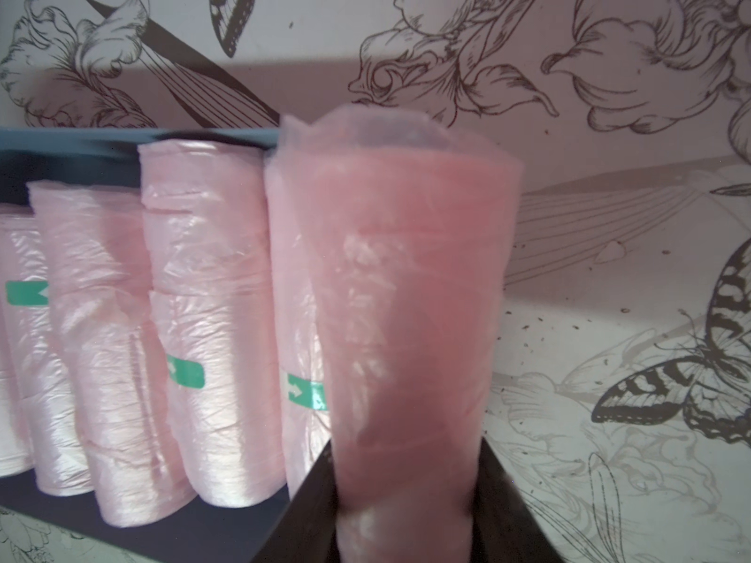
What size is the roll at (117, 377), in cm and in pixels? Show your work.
Real size ≈ 13.4 cm
Opposite edges: (81, 186), (145, 523)
Size in the image = √((145 − 81)² + (523 − 186)²) = 343 px
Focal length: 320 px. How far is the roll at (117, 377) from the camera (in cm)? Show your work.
Depth = focal length × real size ÷ size in the image = 320 × 13.4 ÷ 343 = 12.5 cm
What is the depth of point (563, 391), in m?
0.14
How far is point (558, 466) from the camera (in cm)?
14.4
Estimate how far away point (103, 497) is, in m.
0.14
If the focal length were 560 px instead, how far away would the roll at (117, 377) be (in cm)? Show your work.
Depth = focal length × real size ÷ size in the image = 560 × 13.4 ÷ 343 = 21.9 cm
